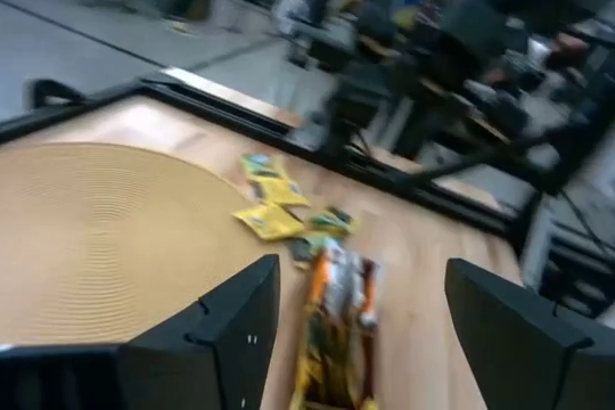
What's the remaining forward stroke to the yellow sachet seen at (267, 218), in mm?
354
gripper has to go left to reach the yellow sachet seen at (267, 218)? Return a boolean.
true
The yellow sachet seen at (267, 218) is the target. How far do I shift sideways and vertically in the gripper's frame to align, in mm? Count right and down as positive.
-100, 122
